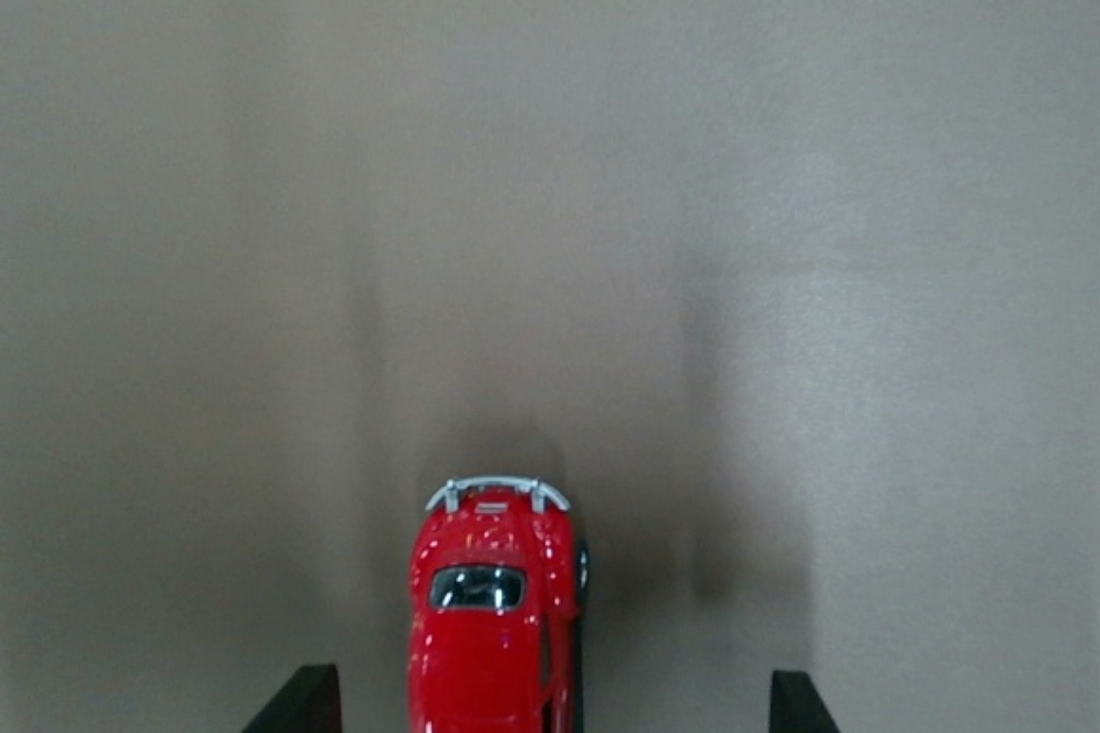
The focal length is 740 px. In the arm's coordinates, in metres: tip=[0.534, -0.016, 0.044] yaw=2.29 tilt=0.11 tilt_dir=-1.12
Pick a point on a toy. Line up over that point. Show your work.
Toy: pixel (496, 675)
Where the gripper would land: (578, 643)
Offset right in the image ≈ -0.016 m
Offset up in the image ≈ 0.000 m
Image right, in the arm's axes = (cos(yaw), sin(yaw)) = (cos(2.29), sin(2.29)) = (-0.659, 0.752)
Image up, in the arm's axes = (-sin(yaw), cos(yaw)) = (-0.752, -0.659)
Move = offset right · image right + offset up · image up = -0.016 · (-0.659, 0.752) + 0.000 · (-0.752, -0.659) = (0.011, -0.012) m
Target = tip + move = (0.534, -0.016) + (0.011, -0.012) = (0.545, -0.028) m
Distance to move = √(0.011² + (-0.012)²) = 0.016 m
Lined up already (within 0.02 m)? 0.016 < 0.02, so yes
